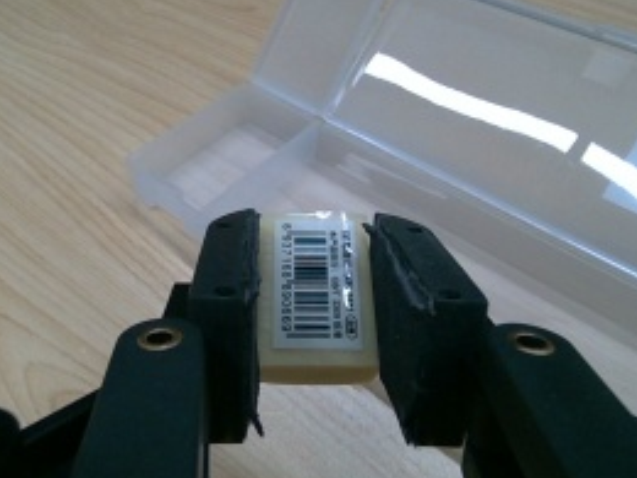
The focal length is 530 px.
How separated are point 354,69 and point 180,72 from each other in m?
0.104

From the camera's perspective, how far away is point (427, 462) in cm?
15.6

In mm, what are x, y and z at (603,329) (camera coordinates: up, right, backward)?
(-31, 97, -191)

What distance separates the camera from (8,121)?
9.49 inches

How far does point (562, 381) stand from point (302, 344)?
4.1 cm

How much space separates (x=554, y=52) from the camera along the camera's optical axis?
0.201 metres

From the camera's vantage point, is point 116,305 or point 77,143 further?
point 77,143

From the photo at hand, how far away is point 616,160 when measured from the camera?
0.624 feet

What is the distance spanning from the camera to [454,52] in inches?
8.35

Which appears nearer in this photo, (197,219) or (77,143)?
(197,219)

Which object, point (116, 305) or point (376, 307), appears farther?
point (116, 305)

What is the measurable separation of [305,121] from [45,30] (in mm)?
181

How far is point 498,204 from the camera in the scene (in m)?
0.200

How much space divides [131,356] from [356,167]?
0.560 ft

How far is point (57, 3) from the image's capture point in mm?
317

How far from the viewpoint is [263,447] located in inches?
6.08

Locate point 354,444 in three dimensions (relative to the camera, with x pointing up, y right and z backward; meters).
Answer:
(-0.060, 0.010, -0.157)

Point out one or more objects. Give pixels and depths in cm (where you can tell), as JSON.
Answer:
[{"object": "white barcode label", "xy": [317, 297], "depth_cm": 9.7}, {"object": "long clear plastic case", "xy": [540, 153]}]
